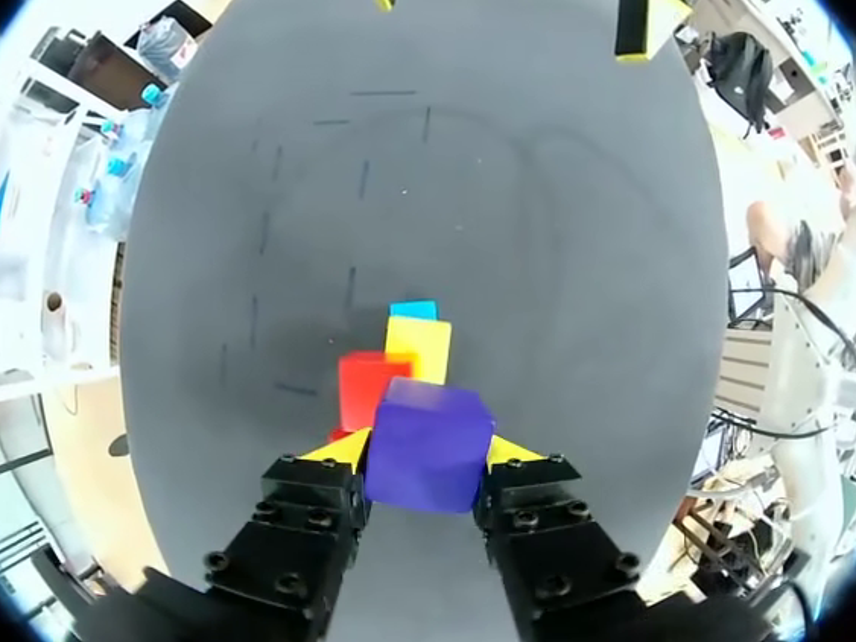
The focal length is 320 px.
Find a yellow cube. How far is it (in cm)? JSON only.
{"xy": [414, 338], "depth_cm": 15.2}
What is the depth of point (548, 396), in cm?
23.6
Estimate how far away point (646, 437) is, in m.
0.231
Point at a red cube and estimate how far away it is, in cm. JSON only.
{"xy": [367, 373], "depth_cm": 12.3}
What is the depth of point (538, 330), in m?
0.236
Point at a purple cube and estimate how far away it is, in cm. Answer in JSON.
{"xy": [434, 429], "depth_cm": 7.6}
